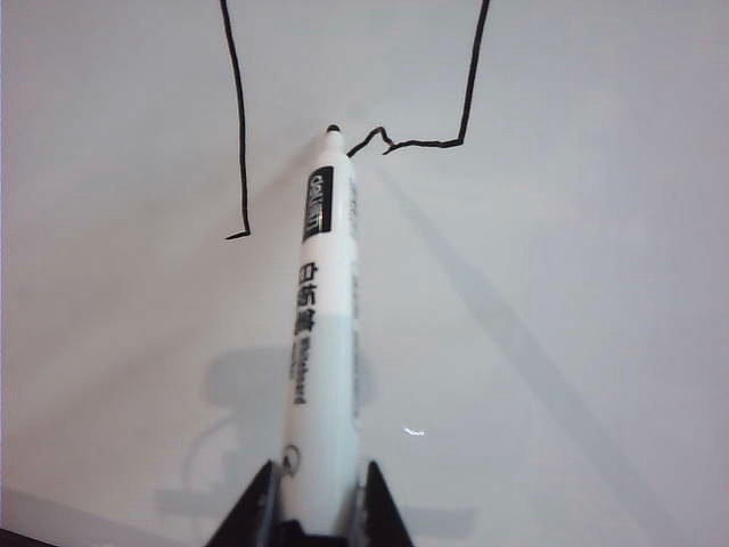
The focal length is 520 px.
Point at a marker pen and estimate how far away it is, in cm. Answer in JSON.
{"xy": [320, 462], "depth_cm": 9.2}
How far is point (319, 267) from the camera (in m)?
0.125
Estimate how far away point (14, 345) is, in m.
0.358
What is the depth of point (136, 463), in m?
0.361
